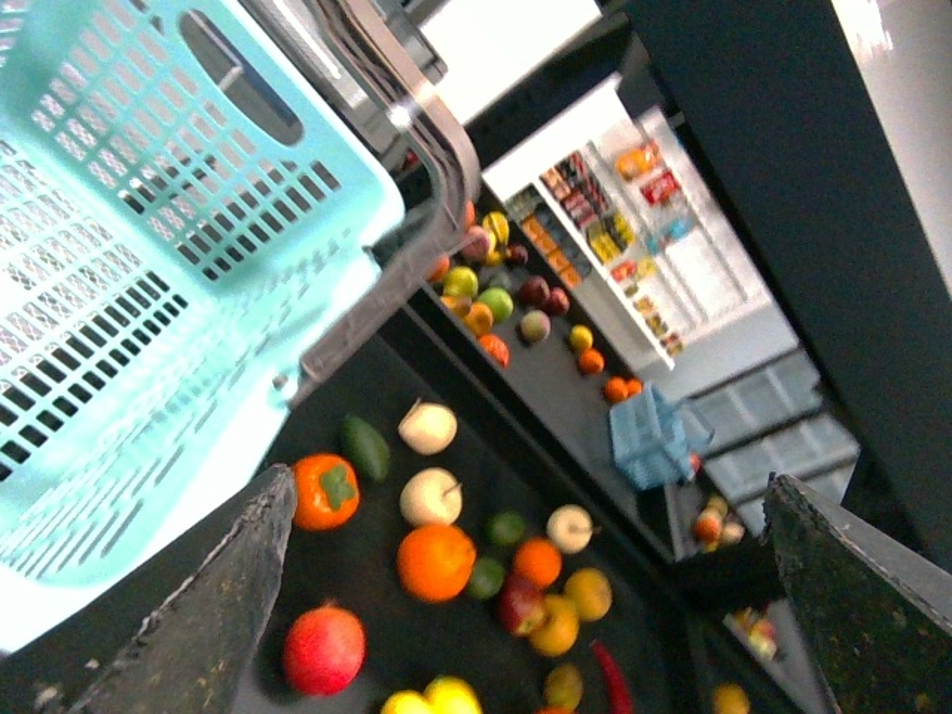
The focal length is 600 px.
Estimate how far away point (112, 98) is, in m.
0.409
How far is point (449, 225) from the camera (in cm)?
24.9
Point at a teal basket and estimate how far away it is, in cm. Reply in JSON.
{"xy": [197, 214], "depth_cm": 46.3}
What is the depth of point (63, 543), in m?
0.243
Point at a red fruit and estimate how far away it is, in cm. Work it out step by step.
Pixel: (325, 643)
Endpoints: (284, 650), (365, 650)
Span in pixels = 365 - 284 = 81 px
True span ~ 7.5 cm
Distance = focal length * true span / span in pixels = 600 * 7.5 / 81 = 55.6 cm
